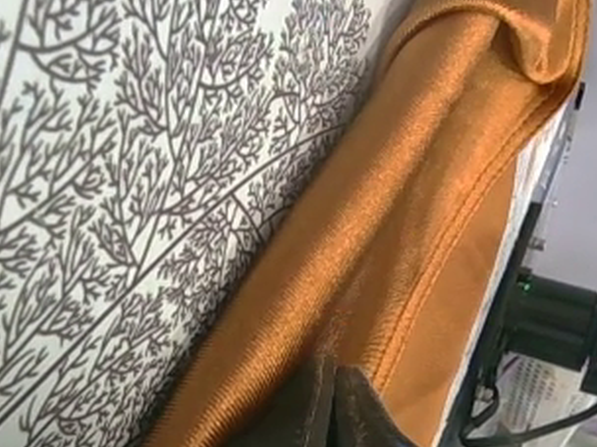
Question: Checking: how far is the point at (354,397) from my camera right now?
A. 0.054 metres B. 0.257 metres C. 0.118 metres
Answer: C

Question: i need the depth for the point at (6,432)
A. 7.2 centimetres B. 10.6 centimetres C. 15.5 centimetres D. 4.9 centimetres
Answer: A

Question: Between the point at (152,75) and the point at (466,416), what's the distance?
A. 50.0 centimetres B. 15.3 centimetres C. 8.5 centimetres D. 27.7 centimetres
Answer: A

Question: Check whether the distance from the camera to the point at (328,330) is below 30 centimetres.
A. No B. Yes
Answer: B

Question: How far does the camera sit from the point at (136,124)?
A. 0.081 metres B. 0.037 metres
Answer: A

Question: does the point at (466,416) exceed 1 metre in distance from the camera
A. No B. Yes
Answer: A

